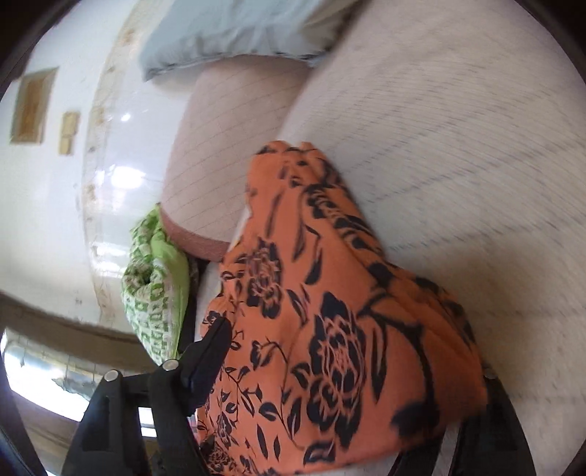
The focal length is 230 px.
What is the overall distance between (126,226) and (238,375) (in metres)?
0.853

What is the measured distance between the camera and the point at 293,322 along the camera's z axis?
0.477 feet

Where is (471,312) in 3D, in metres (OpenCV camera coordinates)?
(0.075, 0.024, 0.072)

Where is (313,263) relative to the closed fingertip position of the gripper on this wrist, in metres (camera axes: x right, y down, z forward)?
(0.008, -0.032, -0.008)

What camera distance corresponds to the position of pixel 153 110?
1.632 feet

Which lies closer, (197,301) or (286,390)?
(286,390)

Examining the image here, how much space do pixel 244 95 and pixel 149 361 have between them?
4.266 ft

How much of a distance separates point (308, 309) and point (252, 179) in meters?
0.143

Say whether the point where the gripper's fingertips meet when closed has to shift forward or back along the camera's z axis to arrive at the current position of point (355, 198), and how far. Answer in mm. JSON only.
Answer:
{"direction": "forward", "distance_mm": 23}

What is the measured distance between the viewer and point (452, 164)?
88 millimetres

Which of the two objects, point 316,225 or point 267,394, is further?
point 267,394

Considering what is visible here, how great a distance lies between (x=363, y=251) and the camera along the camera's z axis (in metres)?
0.097

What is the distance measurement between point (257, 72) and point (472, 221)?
1.366 feet

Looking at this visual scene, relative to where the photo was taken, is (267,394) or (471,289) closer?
(471,289)

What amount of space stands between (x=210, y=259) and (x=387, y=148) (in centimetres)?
51.5

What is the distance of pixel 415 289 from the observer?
0.075m

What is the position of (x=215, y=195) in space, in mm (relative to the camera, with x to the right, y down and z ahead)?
(-169, -127, 441)

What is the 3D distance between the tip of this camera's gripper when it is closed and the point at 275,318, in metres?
0.043

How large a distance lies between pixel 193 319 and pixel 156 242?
0.811ft

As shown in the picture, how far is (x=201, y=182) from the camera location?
42.5 cm

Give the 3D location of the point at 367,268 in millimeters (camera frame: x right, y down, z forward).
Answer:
(30, 5, 90)

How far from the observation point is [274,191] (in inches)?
6.86

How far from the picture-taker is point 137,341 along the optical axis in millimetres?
984

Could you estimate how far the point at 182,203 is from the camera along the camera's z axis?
454 mm

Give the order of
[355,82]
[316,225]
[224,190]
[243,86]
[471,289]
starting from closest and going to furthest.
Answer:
[471,289]
[316,225]
[355,82]
[243,86]
[224,190]

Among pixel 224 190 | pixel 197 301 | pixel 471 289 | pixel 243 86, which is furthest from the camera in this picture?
pixel 197 301

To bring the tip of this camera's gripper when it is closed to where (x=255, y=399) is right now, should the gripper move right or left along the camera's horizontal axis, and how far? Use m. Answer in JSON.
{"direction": "left", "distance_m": 0.037}
